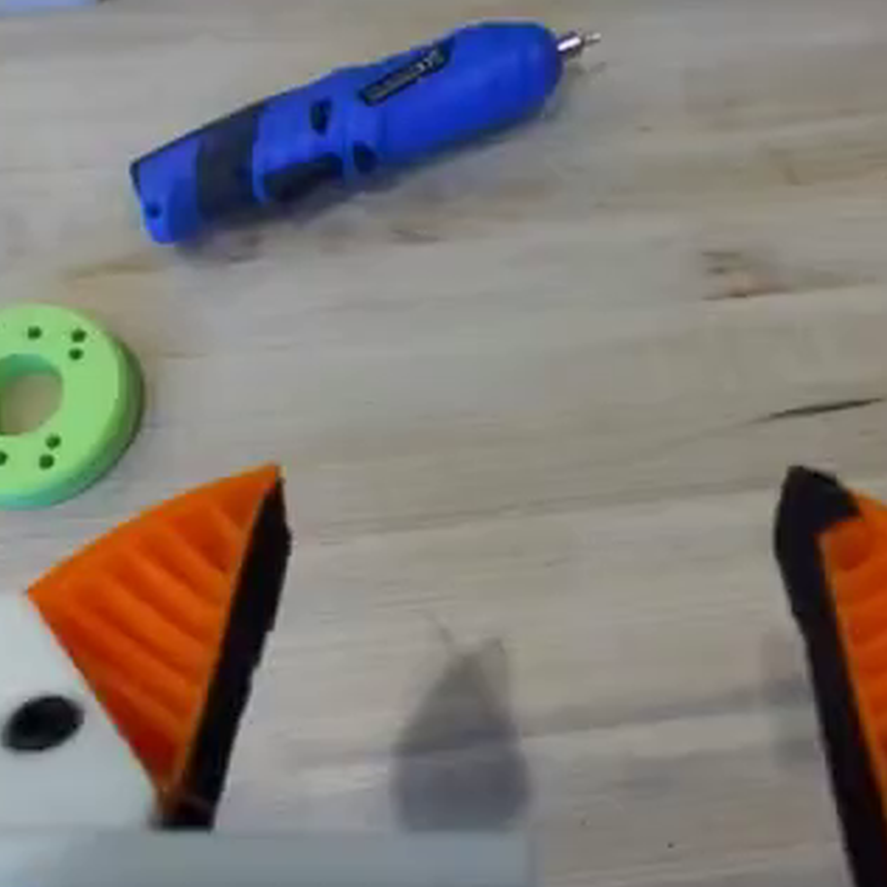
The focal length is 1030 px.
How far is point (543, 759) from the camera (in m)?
0.394
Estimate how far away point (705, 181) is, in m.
0.489
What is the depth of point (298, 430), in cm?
44.2
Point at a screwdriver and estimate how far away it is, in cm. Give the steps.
Location: (346, 130)
Edge pixels: (139, 201), (582, 49)
Span in pixels = sqrt((582 - 139)**2 + (201 - 49)**2) = 468 px
Physical span ~ 22.1 cm
Distance from the camera = focal length * physical span / span in pixels = 1030 * 22.1 / 468 = 48.6 cm
